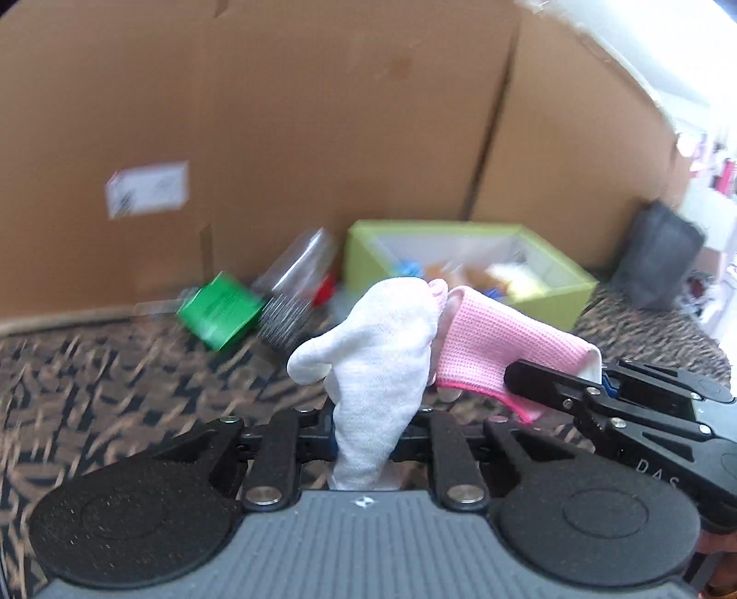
Point x=169, y=102 or point x=400, y=436: which one is farther away from the camera? Use a full sentence.
Of point x=169, y=102 and point x=400, y=436, the one farther from the camera is point x=169, y=102.
Point x=511, y=386 — depth? Report lengths in inches. Use a full sentence.
The camera is separated from point x=511, y=386 by 7.1 inches.
Which of the two, point x=541, y=312 or point x=422, y=426, is further from the camera? Use a full sentence.
Of point x=541, y=312 and point x=422, y=426, the more distant from the viewpoint is point x=541, y=312.
In terms of depth, which comes first from the camera: point x=477, y=201 or point x=435, y=31? Use a full sentence.
Looking at point x=477, y=201 and point x=435, y=31, what sits nearer the lens is point x=435, y=31.
If I drew a straight line from point x=541, y=312 to point x=511, y=386, how long would it be? Report lengths in inches. Use a full sentence.
Going straight from point x=541, y=312 to point x=511, y=386 covers 7.7 inches.
